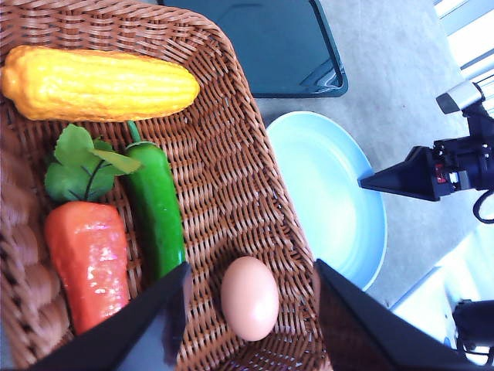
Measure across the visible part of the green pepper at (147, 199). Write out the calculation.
True span ≈ 3.3 cm
Opposite edges: (130, 203), (175, 193)
Apparent span = √((175 - 130)² + (203 - 193)²) = 46 px
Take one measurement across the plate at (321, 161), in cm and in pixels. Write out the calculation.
True span ≈ 20.7 cm
Opposite edges: (303, 111), (370, 285)
Apparent span = √((370 - 303)² + (285 - 111)²) = 186 px
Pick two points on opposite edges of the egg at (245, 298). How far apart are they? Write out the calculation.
True span ≈ 4.4 cm
Opposite edges: (221, 298), (279, 298)
Apparent span = 279 - 221 = 58 px
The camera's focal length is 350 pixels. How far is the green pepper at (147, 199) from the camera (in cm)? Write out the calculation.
Depth = focal length · true span / apparent span = 350 · 3.3 / 46 = 25.1 cm
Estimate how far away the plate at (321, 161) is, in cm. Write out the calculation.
Depth = focal length · true span / apparent span = 350 · 20.7 / 186 = 39.0 cm
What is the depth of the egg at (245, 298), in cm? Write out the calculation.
Depth = focal length · true span / apparent span = 350 · 4.4 / 58 = 26.6 cm
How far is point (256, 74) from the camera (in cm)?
39.7
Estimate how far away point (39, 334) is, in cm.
16.6
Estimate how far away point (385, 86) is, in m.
0.60
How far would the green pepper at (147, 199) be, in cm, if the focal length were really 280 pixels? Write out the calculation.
Depth = focal length · true span / apparent span = 280 · 3.3 / 46 = 20.1 cm
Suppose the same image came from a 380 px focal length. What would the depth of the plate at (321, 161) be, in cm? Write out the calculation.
Depth = focal length · true span / apparent span = 380 · 20.7 / 186 = 42.3 cm
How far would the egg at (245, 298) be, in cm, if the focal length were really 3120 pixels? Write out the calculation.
Depth = focal length · true span / apparent span = 3120 · 4.4 / 58 = 236.7 cm
